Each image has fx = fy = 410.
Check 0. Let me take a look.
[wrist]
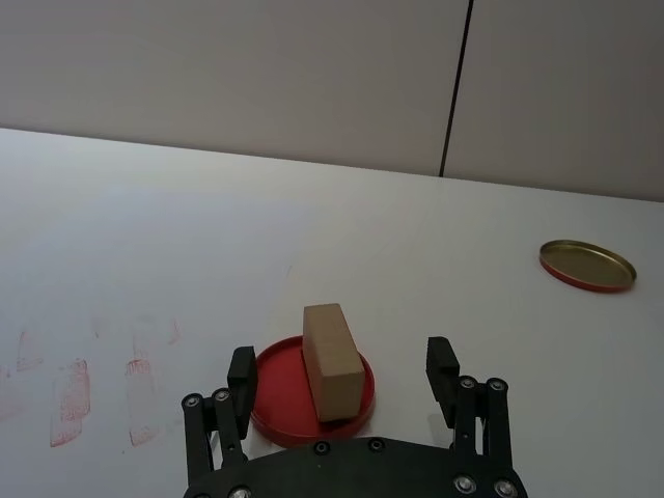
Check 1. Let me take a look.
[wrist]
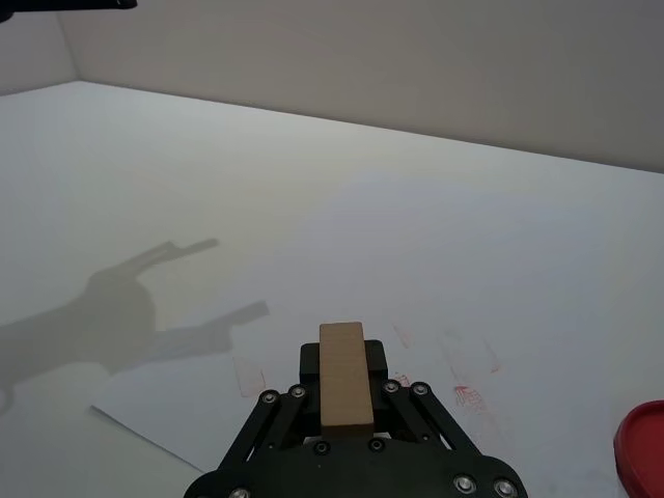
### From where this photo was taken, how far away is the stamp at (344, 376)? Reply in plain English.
The depth is 0.146 m.

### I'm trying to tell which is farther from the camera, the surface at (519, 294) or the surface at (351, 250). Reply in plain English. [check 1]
The surface at (351, 250) is farther.

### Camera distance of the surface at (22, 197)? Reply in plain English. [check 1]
The surface at (22, 197) sits about 0.354 m away.

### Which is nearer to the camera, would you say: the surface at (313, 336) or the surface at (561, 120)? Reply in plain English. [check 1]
The surface at (313, 336), I think.

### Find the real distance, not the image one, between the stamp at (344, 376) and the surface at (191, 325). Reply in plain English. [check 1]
0.113 m

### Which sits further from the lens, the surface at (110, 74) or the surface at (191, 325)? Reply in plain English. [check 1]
The surface at (110, 74) lies farther out.

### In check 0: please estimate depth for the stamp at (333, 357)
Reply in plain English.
Around 0.170 m.

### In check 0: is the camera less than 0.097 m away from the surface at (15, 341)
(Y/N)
N

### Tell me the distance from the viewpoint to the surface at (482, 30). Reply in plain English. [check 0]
Approximately 0.393 m.

